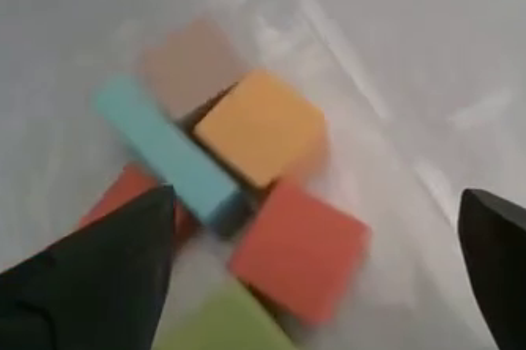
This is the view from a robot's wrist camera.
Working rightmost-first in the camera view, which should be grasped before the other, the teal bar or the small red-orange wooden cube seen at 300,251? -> the small red-orange wooden cube
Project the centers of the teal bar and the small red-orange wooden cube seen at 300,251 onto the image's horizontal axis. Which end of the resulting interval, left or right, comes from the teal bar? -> left
